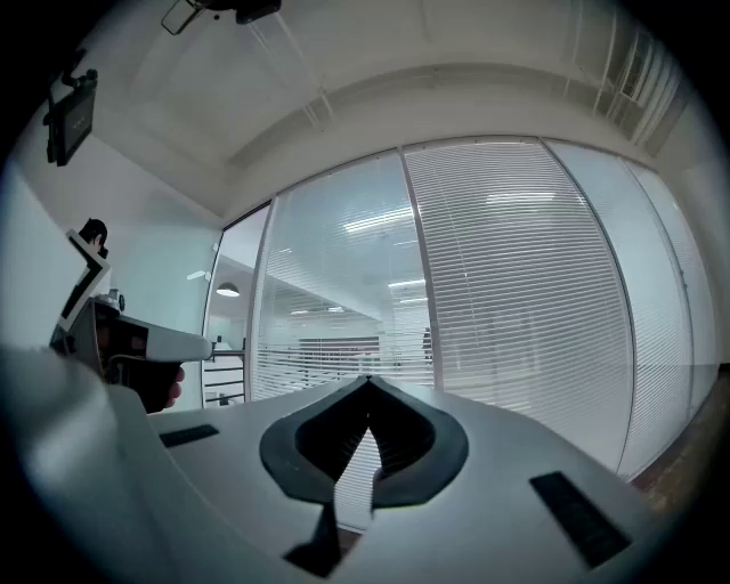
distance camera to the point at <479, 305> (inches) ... 23.3
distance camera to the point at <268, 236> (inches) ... 43.9
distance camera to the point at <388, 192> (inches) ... 34.1
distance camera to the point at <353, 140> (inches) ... 40.4
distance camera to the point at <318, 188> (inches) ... 42.0
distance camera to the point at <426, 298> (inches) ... 26.3
